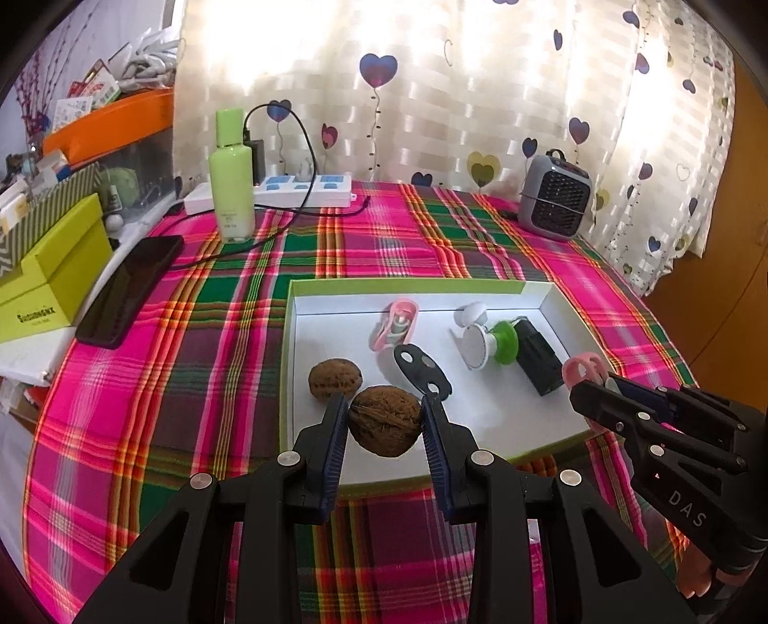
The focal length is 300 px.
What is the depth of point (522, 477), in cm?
7.0
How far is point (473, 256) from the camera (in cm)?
32.4
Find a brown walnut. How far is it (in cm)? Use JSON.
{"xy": [385, 420], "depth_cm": 10.6}
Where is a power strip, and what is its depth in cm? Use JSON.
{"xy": [293, 191], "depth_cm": 35.4}
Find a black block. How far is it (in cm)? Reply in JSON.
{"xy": [537, 358], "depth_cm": 20.4}
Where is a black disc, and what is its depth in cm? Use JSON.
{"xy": [423, 372], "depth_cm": 18.3}
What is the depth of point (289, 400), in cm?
16.6
